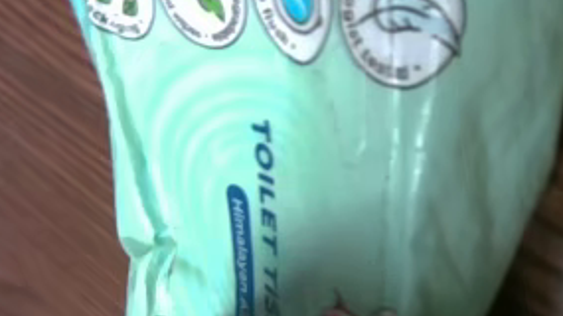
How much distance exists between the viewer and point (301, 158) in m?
0.08

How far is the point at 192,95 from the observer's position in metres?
0.09

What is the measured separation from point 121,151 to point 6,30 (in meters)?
0.07

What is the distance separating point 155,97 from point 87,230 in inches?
3.53

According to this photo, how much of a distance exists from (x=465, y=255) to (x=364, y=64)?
27 mm

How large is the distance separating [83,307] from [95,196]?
0.05 metres

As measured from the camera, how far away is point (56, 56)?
153 mm

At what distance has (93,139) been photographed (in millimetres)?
156

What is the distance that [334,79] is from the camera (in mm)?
73

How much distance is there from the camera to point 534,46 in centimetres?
6.5

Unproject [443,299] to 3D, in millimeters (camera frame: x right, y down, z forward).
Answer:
(20, 18, 78)

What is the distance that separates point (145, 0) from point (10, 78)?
96 millimetres

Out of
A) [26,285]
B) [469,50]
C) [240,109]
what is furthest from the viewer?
[26,285]

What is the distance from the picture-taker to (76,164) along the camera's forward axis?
0.548 feet

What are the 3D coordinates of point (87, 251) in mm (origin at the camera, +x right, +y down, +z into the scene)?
(-50, 25, 181)

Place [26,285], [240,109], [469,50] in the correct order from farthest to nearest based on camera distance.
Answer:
[26,285] → [240,109] → [469,50]

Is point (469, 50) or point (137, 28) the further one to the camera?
point (137, 28)

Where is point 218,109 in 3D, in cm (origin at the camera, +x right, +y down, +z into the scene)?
(-0.8, -0.6, 8.8)

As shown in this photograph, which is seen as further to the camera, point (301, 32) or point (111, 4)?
point (111, 4)

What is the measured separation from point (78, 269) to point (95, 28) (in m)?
0.11

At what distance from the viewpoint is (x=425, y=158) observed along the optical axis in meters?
0.07

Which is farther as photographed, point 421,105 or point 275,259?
point 275,259

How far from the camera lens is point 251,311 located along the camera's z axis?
9.6 centimetres
